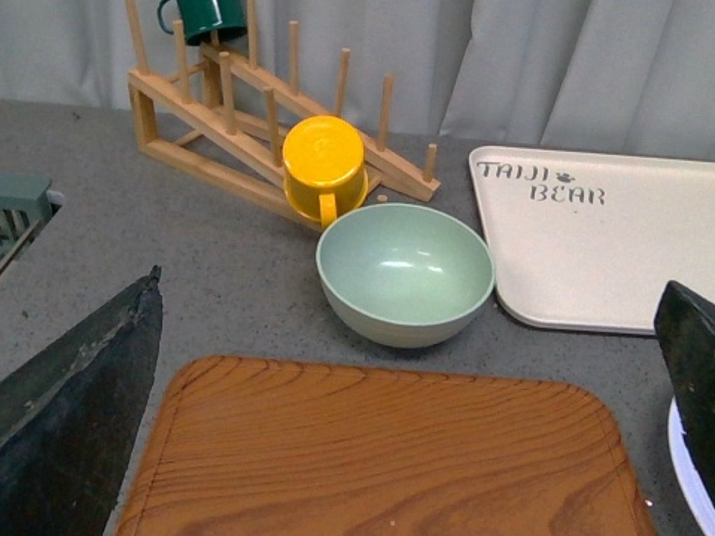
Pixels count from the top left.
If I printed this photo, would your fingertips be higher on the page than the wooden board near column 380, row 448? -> Yep.
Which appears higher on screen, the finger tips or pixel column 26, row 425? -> The finger tips.
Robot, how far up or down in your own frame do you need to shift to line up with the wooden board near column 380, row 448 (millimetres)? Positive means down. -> +262
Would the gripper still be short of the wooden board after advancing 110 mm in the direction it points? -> Yep.
